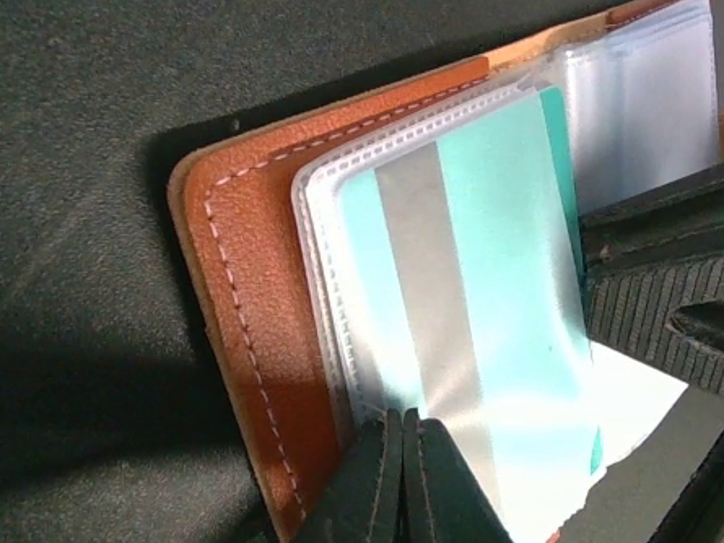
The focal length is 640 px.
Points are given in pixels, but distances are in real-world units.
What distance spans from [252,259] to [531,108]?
56 millimetres

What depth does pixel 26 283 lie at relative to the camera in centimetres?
6.7

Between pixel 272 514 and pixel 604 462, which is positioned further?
pixel 604 462

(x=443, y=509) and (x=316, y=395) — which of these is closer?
(x=443, y=509)

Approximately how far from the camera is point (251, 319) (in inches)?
3.17

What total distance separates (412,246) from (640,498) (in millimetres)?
139

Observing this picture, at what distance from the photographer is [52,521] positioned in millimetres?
72

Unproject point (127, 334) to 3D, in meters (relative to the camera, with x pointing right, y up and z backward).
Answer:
(-0.027, -0.007, -0.075)

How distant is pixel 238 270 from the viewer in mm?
78

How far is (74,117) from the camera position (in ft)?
0.220

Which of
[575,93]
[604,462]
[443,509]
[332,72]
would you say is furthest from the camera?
[604,462]

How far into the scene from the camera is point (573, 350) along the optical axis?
12.5 centimetres

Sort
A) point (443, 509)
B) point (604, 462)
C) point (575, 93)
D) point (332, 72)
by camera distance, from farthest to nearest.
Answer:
point (604, 462) > point (575, 93) > point (332, 72) > point (443, 509)

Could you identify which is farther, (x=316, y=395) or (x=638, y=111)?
(x=638, y=111)

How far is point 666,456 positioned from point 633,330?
10.3 centimetres

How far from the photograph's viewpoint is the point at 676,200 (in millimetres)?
118

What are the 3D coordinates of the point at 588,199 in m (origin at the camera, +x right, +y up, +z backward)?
(0.045, 0.014, -0.124)

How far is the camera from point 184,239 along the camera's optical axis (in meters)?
0.075

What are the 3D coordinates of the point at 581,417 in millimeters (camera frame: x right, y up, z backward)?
(46, -30, -132)

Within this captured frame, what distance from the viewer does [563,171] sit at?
0.114m

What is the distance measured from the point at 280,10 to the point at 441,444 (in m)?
0.059

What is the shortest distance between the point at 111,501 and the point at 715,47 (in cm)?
19.7

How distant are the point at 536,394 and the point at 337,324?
0.051m
